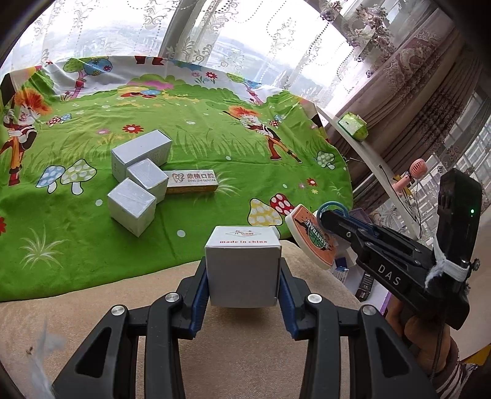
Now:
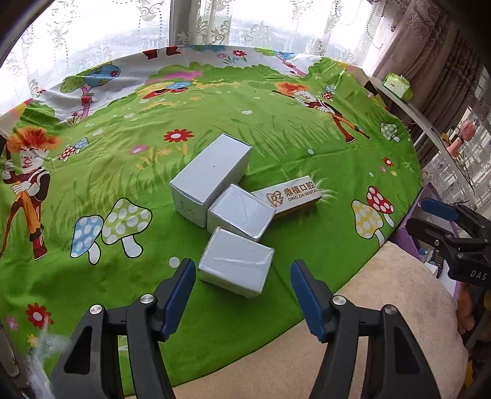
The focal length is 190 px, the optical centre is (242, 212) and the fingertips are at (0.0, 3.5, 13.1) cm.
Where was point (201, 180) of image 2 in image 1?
[130, 152]
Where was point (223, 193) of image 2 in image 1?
[140, 161]
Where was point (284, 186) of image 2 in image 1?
[189, 172]
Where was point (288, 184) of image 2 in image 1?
[193, 171]
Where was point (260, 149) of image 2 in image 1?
[186, 148]
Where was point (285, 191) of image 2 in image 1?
[187, 175]
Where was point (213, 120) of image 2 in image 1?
[162, 124]
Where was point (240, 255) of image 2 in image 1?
[133, 194]
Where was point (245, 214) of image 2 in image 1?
[146, 175]
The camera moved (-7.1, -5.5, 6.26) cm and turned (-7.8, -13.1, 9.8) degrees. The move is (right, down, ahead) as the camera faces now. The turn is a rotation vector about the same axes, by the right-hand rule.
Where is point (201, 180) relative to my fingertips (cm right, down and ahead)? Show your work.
Same point in image 1: (130, 152)
Lens distortion: too large to triangulate
Depth ≈ 14.8 cm
Right of the camera = (x − centre x) × depth / focal length = (201 − 242) × 14.8 / 190 = -3.2 cm
Down from the camera = (y − centre y) × depth / focal length = (180 − 212) × 14.8 / 190 = -2.5 cm
From the fingertips = (right, down, depth) − fingertips = (-3.2, -2.5, 14.8) − (0.0, 3.5, 13.1) = (-3.2, -6.0, 1.7) cm
Between the fingers? no
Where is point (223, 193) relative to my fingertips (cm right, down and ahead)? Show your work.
Same point in image 1: (140, 161)
Lens distortion: too large to triangulate
Depth ≈ 14.9 cm
Right of the camera = (x − centre x) × depth / focal length = (223 − 242) × 14.9 / 190 = -1.5 cm
Down from the camera = (y − centre y) × depth / focal length = (193 − 212) × 14.9 / 190 = -1.5 cm
From the fingertips = (right, down, depth) − fingertips = (-1.5, -1.5, 14.9) − (0.0, 3.5, 13.1) = (-1.5, -5.0, 1.8) cm
Between the fingers? no
